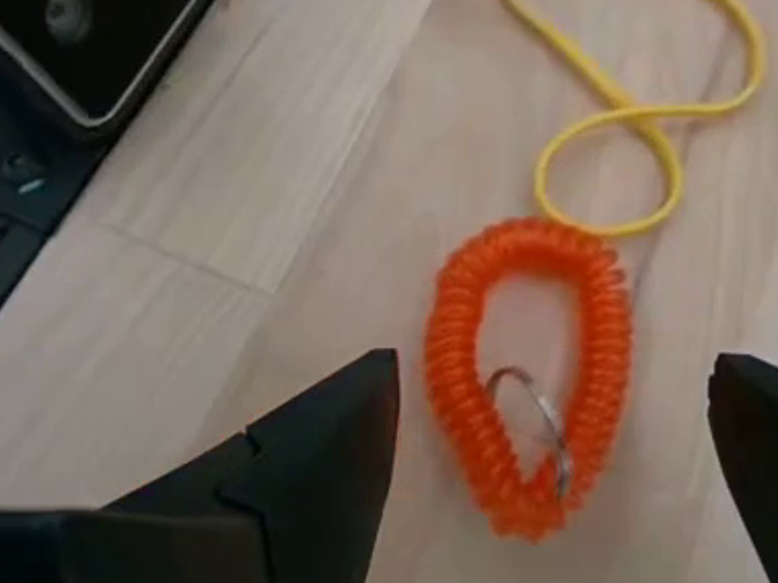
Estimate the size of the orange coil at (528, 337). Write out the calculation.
Actual size ≈ 5.7 cm
Endpoints: (507, 534), (542, 219)
Size in pixels = sqrt((542 - 507)^2 + (534 - 219)^2) = 317 px
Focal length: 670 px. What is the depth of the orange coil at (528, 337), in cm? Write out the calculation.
Depth = focal length * actual size / size in pixels = 670 * 5.7 / 317 = 12.0 cm
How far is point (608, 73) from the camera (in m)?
0.148
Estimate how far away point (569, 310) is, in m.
0.128
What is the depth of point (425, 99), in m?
0.141
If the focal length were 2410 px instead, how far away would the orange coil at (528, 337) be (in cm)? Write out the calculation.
Depth = focal length * actual size / size in pixels = 2410 * 5.7 / 317 = 43.3 cm
